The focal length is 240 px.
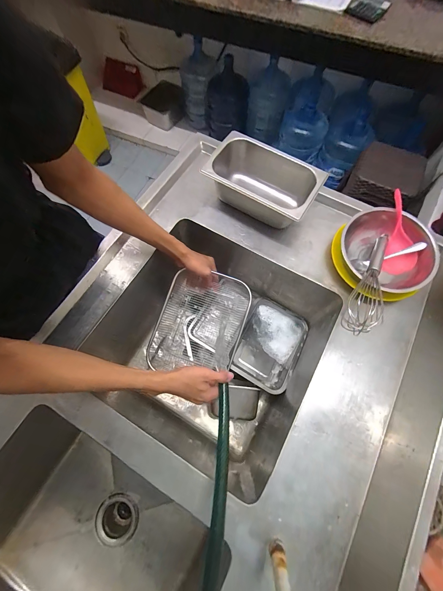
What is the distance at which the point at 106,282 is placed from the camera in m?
0.585

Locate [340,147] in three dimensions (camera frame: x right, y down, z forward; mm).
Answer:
(665, -825, 1355)

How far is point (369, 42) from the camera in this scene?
36.42 inches

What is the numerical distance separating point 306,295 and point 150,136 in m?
2.014

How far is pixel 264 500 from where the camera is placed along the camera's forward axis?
426 mm

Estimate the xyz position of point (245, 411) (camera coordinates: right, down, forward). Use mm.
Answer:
(67, 320, 672)

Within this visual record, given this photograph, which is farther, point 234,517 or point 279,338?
point 279,338

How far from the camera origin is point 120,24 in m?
1.650

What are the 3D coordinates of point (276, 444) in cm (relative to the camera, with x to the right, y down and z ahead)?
(16.4, 44.0, 71.6)

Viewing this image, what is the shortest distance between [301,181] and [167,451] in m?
0.668

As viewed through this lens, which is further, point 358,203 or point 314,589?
point 358,203

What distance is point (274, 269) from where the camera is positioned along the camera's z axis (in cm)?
63.8

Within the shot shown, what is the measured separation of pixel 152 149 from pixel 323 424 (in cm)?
213.1

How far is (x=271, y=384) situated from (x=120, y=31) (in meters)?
2.477

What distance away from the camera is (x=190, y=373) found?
456mm

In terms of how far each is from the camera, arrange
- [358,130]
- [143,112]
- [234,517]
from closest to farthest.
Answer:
[234,517], [358,130], [143,112]

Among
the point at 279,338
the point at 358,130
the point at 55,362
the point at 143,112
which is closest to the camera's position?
the point at 55,362

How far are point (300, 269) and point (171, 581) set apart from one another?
33.36 inches

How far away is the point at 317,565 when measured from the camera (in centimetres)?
39.6

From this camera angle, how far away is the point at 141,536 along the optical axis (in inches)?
25.65

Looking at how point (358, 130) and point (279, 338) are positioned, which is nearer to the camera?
point (279, 338)

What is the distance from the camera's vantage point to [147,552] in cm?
63.8

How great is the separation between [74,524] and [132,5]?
2041 mm
